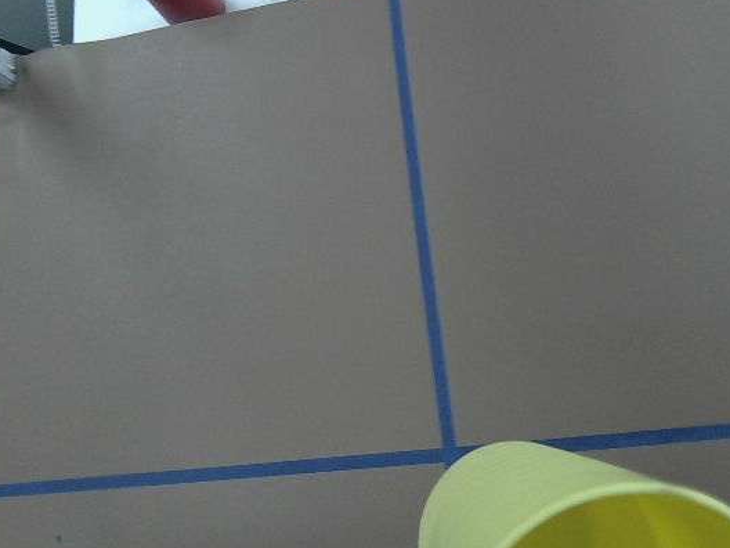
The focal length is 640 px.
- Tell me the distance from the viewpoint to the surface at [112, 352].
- approx. 56.3 centimetres
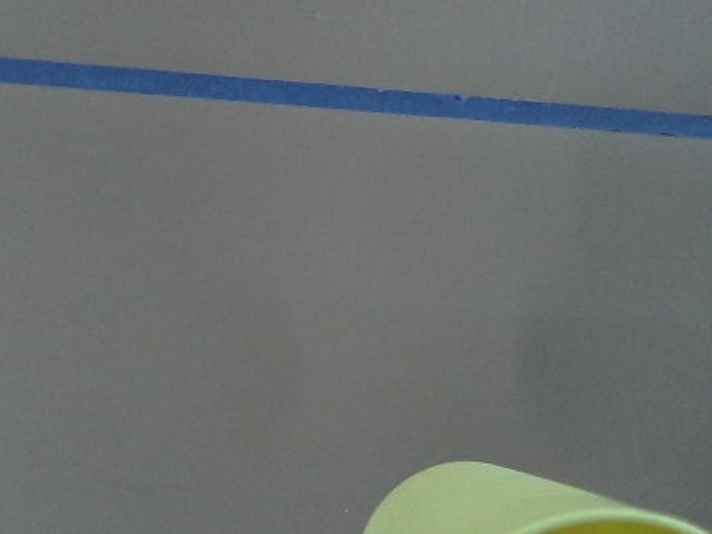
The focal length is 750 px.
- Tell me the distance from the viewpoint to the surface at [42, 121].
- approx. 30.4 centimetres
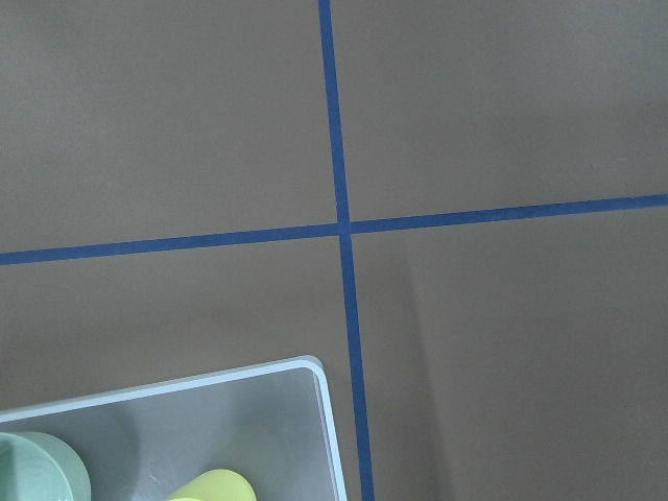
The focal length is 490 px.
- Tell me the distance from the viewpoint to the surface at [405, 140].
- approx. 39.9 centimetres
